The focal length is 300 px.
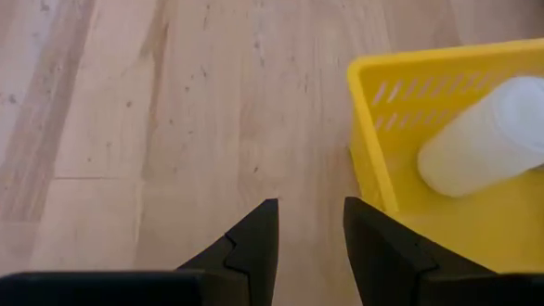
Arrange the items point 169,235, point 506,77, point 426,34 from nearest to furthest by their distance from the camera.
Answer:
point 506,77 → point 169,235 → point 426,34

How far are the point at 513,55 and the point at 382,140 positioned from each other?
0.201 feet

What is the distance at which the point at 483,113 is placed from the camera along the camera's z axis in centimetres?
11.2

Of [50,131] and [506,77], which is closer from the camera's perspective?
[506,77]

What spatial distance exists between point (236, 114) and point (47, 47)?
12.2 centimetres

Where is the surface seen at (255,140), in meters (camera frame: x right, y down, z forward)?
(-0.009, -0.007, 0.163)

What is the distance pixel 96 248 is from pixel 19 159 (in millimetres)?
65

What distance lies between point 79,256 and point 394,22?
22.4 centimetres

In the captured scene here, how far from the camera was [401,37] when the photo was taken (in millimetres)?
193

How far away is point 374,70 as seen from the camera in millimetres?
113

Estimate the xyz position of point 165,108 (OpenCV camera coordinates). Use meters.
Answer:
(-0.059, -0.025, 0.170)

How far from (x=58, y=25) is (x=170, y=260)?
162 mm

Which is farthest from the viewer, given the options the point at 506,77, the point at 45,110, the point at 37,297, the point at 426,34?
the point at 426,34

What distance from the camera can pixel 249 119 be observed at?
0.552ft

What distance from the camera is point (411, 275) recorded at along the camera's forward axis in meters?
0.059

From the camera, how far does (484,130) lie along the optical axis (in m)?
0.112

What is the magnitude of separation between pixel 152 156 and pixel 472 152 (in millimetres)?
149

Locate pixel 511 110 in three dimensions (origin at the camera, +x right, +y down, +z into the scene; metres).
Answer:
(0.087, -0.015, 0.107)

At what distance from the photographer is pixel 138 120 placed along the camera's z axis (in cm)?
16.7

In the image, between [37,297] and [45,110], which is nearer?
[37,297]

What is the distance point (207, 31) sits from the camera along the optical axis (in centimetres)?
19.2

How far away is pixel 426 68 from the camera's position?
114 mm

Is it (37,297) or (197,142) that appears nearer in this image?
(37,297)
